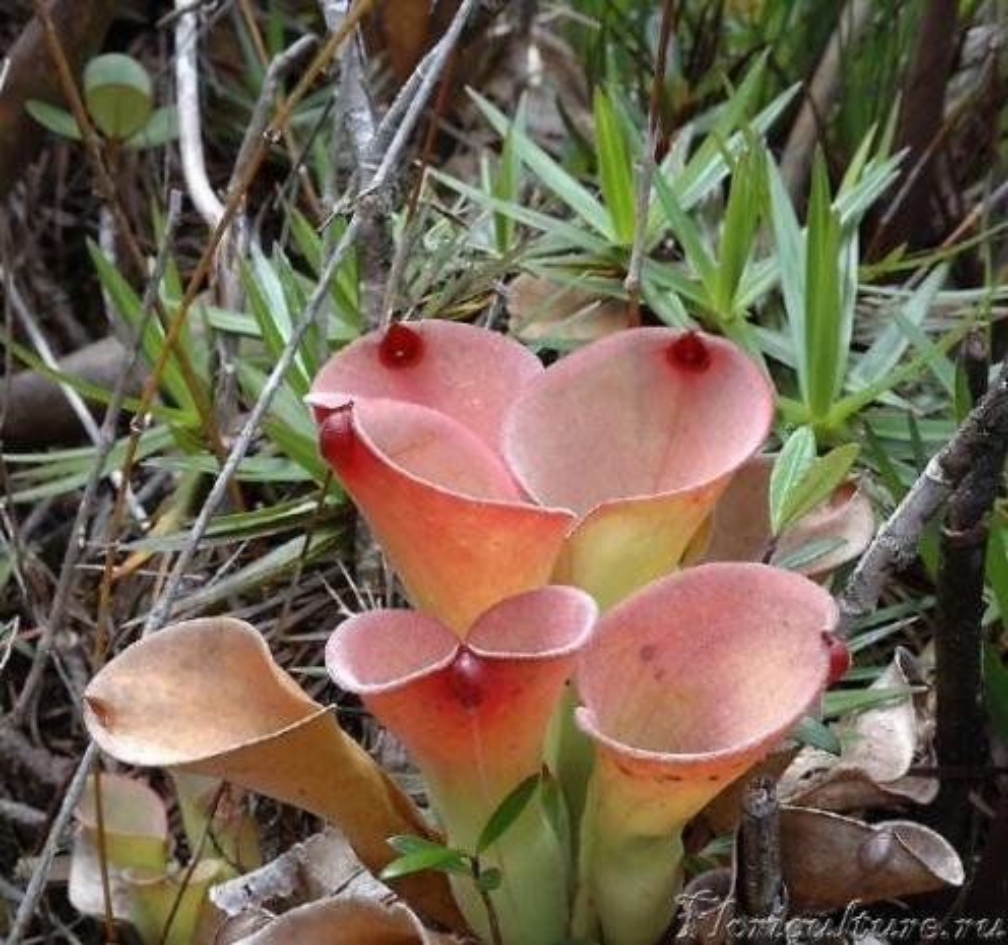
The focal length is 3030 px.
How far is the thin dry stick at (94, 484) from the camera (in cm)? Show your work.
Endpoints: (181, 193), (21, 716)
Actual span ~ 13.1 cm
Span in the image = sqrt((181 - 21)**2 + (716 - 193)**2) = 547 px
Depth = focal length * actual span / span in the image = 3030 * 13.1 / 547 = 72.6 cm
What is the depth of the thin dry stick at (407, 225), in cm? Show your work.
Endpoints: (442, 64), (383, 326)
Actual span ~ 6.8 cm
Span in the image = sqrt((442 - 383)**2 + (326 - 64)**2) = 269 px
Depth = focal length * actual span / span in the image = 3030 * 6.8 / 269 = 76.6 cm
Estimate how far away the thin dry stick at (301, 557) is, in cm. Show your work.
Endpoints: (329, 470), (275, 643)
Actual span ~ 4.5 cm
Span in the image = sqrt((329 - 275)**2 + (643 - 470)**2) = 181 px
Depth = focal length * actual span / span in the image = 3030 * 4.5 / 181 = 75.3 cm
